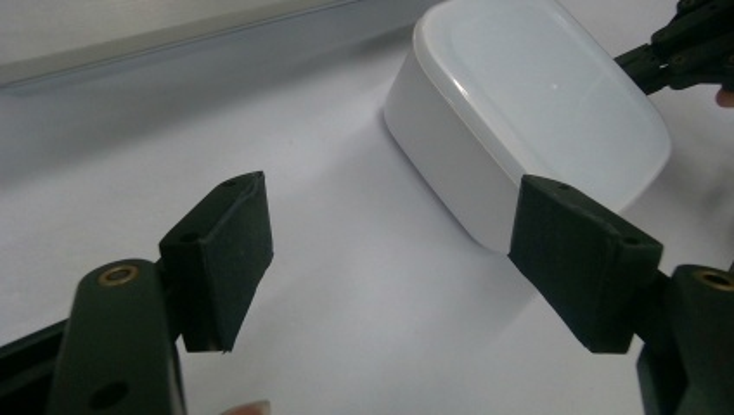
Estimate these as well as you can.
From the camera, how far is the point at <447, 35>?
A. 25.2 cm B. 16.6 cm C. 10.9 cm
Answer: B. 16.6 cm
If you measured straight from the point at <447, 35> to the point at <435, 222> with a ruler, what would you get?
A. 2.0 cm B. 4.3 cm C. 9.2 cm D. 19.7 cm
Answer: C. 9.2 cm
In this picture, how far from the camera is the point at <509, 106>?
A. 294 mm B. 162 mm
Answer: B. 162 mm
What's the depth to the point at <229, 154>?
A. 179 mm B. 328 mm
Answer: A. 179 mm
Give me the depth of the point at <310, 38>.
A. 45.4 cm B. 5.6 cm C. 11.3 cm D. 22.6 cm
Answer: D. 22.6 cm
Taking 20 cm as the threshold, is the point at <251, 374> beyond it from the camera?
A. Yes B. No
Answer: B. No
